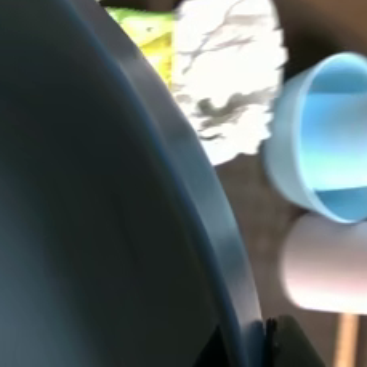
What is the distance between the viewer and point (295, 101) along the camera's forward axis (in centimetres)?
32.7

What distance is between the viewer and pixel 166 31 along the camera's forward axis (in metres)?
0.28

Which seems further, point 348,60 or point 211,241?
point 348,60

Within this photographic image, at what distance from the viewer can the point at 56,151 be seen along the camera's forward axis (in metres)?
0.11

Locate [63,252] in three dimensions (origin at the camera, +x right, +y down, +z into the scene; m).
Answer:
(-0.026, 0.015, 0.120)

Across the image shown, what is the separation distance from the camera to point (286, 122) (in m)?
0.33

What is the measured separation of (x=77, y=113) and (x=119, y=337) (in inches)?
1.93

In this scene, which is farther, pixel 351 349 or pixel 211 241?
pixel 351 349

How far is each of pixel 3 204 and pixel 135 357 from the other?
0.04 metres

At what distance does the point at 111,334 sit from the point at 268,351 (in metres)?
0.05

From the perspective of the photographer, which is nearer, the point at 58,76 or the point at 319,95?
the point at 58,76

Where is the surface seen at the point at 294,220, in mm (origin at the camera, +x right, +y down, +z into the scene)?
(84, 28, 387)

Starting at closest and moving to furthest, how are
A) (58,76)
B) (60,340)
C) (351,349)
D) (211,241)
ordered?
(211,241)
(58,76)
(60,340)
(351,349)

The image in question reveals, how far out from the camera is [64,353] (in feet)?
0.42

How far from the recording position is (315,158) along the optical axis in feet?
1.14

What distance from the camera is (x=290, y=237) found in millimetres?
380

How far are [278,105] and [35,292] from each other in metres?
0.26

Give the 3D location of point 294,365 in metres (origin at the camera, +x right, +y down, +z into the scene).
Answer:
(0.015, 0.025, 0.070)

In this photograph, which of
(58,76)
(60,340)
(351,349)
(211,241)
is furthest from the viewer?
(351,349)

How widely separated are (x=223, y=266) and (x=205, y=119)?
0.24 metres

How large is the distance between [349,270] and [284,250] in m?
0.06

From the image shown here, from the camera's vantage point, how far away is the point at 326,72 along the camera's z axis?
1.179 ft

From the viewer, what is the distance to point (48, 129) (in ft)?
0.36
